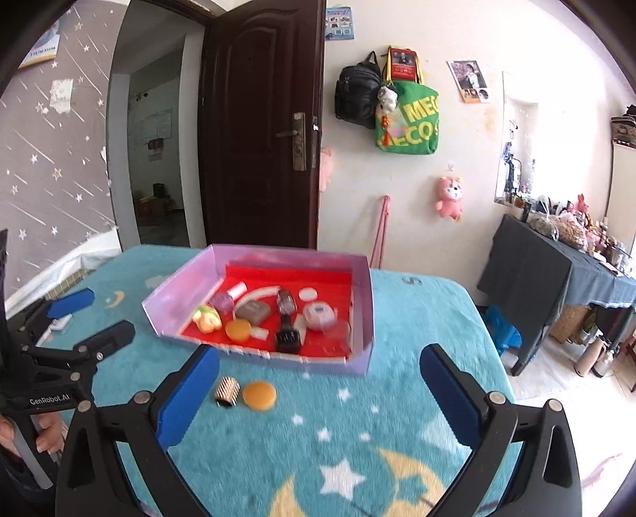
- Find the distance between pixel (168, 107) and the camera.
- about 107.9 inches
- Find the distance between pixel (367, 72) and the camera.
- about 30.5 inches
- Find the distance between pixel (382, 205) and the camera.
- about 49.9 inches
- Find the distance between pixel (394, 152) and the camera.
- about 41.1 inches
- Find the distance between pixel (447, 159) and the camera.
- about 42.5 inches
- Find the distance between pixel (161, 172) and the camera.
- about 130.5 inches
